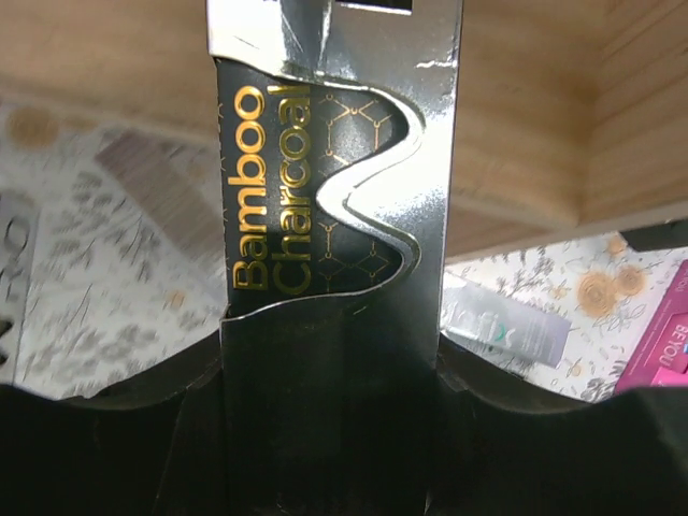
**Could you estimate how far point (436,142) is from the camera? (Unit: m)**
0.083

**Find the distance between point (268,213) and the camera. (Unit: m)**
0.085

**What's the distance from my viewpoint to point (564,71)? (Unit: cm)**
18.0

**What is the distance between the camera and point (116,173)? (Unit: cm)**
31.8

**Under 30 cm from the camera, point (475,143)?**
Yes

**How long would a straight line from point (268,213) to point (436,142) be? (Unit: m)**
0.036

